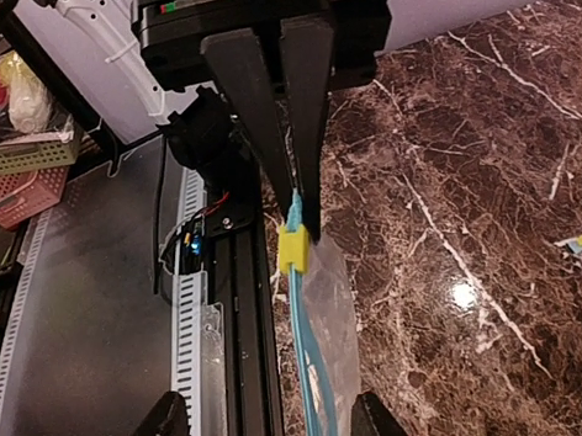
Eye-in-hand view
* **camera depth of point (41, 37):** 59 cm
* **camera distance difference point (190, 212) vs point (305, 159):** 45 cm
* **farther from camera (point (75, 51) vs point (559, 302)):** point (75, 51)
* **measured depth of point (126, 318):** 52 cm
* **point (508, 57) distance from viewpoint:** 53 cm
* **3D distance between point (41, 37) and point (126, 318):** 50 cm
